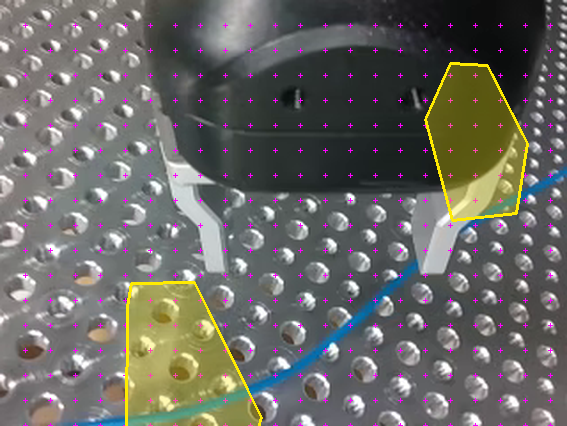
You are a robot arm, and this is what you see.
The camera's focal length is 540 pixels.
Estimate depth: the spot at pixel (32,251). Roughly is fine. 176 millimetres
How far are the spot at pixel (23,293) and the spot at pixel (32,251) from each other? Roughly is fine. 15 millimetres
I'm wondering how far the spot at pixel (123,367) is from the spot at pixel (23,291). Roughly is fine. 39 millimetres
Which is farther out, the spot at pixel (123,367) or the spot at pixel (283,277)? the spot at pixel (283,277)
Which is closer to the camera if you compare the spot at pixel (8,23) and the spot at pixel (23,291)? the spot at pixel (23,291)
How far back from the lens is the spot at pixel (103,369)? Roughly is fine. 161 millimetres
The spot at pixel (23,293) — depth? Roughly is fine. 168 millimetres
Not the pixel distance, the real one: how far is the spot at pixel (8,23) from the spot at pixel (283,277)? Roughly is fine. 159 millimetres
